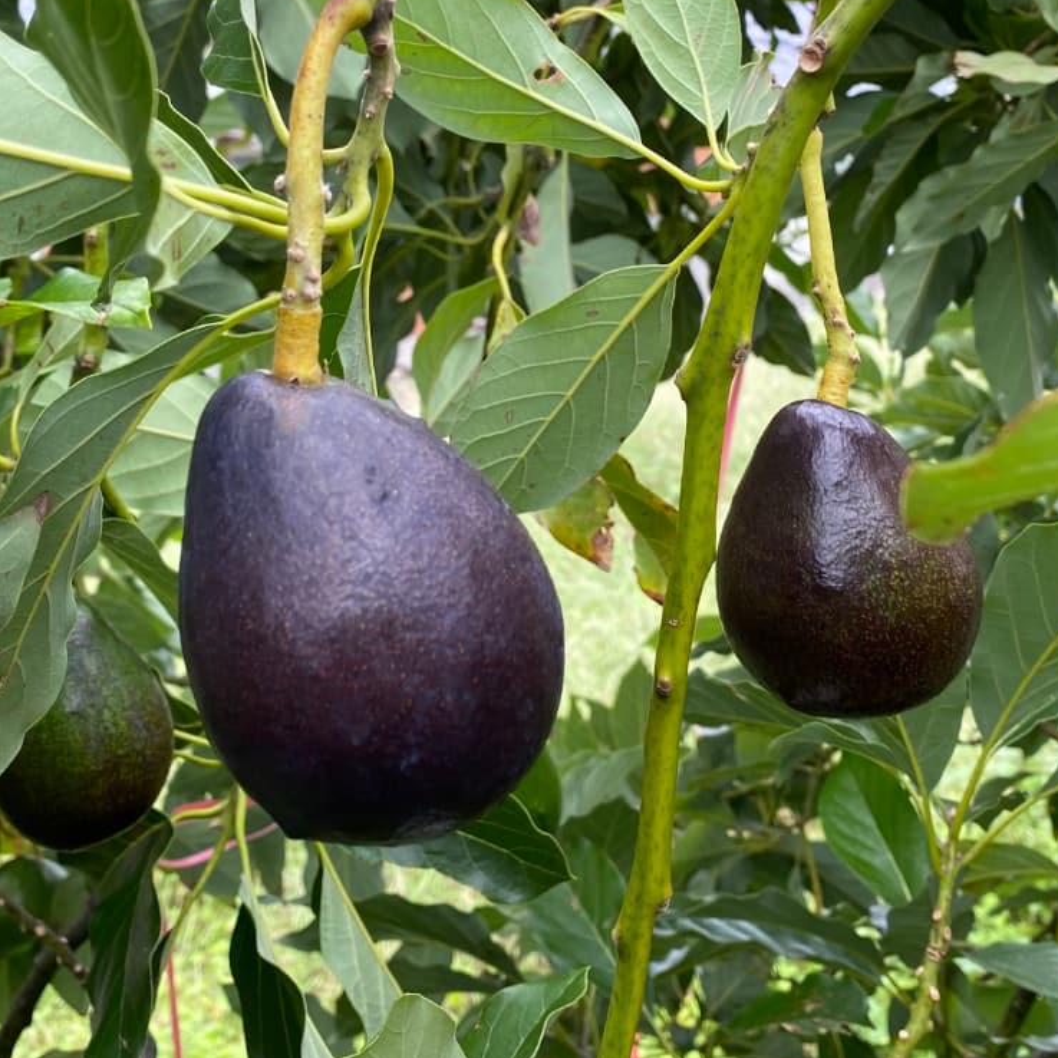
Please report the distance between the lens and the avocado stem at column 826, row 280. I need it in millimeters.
~710 mm.
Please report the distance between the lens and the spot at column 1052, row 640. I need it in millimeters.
~853 mm.
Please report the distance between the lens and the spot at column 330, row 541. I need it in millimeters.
~599 mm.
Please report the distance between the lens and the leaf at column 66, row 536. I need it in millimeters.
~712 mm.
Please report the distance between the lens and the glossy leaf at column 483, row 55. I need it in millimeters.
~755 mm.
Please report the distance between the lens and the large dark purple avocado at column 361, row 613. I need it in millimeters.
~591 mm.
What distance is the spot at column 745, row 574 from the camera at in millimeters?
~716 mm.
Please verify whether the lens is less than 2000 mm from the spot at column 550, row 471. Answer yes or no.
Yes.
